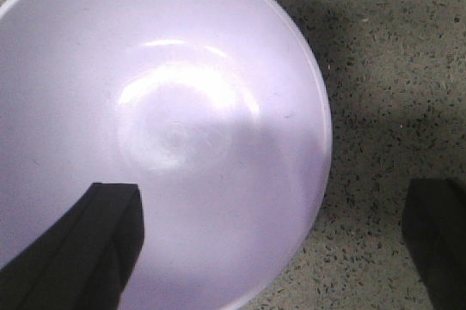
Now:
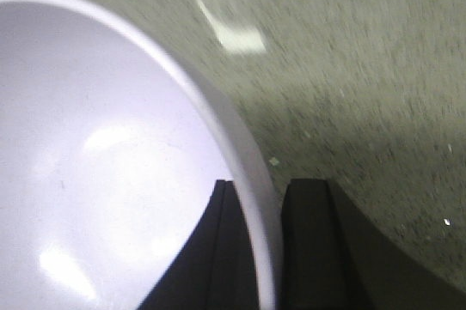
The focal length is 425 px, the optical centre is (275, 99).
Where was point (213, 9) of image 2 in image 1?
out of view
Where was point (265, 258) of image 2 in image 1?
moved
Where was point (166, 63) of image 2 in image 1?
moved
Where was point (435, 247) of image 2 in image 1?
[446, 149]
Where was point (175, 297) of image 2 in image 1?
on the gripper
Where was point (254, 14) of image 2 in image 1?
out of view
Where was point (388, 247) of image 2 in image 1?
on the gripper
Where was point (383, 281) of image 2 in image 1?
on the gripper
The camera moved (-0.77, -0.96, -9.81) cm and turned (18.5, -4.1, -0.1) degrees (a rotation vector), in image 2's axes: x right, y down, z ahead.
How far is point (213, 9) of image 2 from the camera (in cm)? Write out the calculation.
Match in image 1: out of view, so can't triangulate
Depth ≈ 36.5 cm
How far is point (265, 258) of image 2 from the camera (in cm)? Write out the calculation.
Match in image 1: it moved, so can't triangulate
Depth ≈ 8.1 cm
